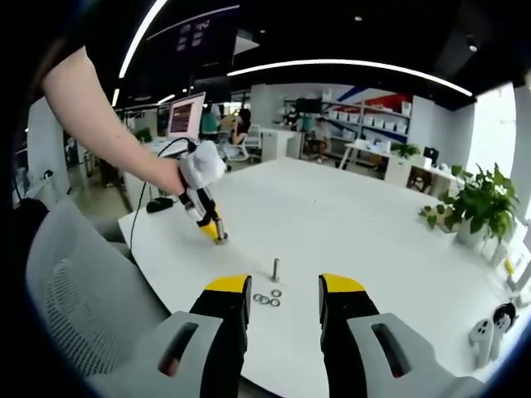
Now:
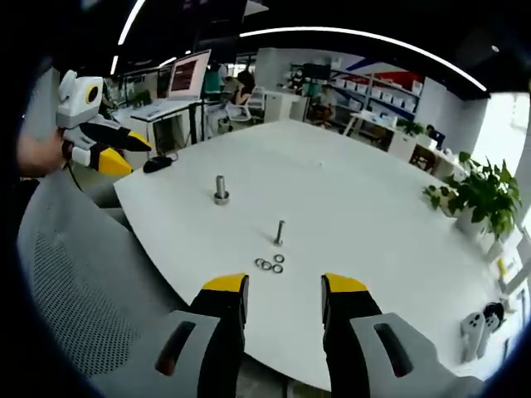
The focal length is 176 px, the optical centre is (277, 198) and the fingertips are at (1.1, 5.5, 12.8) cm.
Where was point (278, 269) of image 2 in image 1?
[276, 302]
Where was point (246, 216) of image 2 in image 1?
[244, 255]
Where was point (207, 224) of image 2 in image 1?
[207, 263]
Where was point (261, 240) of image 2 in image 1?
[259, 277]
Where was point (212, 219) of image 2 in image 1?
[212, 258]
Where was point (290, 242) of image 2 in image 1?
[287, 277]
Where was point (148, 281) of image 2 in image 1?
[154, 314]
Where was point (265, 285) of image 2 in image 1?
[263, 317]
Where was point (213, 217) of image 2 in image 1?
[213, 257]
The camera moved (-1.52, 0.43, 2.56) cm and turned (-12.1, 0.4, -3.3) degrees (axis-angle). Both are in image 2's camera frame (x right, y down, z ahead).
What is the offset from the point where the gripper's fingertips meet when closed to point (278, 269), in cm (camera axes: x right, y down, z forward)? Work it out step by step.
Same point in image 1: (276, 302)
Lens distortion: too large to triangulate
Depth ≈ 27.8 cm
Right of the camera ≈ 0.2 cm
Down from the camera ≈ 11.8 cm
From the fingertips = (right, down, depth) − fingertips = (0.2, 11.8, 27.8) − (1.1, 5.5, 12.8) = (-0.9, 6.3, 15.0) cm
Would closing now pinch that exact spot? no
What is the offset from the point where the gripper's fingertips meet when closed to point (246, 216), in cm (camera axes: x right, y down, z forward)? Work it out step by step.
Same point in image 1: (244, 255)
Lens distortion: small
With the camera's turn undone = (244, 255) rotated by (12.1, -0.4, 3.3) degrees = (242, 214)
Disparity in x = 242 − 246 = -4 px, too small to triangulate
Depth ≈ 36.8 cm
Right of the camera ≈ -6.7 cm
Down from the camera ≈ 3.9 cm
From the fingertips = (right, down, depth) − fingertips = (-6.7, 3.9, 36.8) − (1.1, 5.5, 12.8) = (-7.8, -1.6, 24.0) cm
Would closing now pinch that exact spot? no
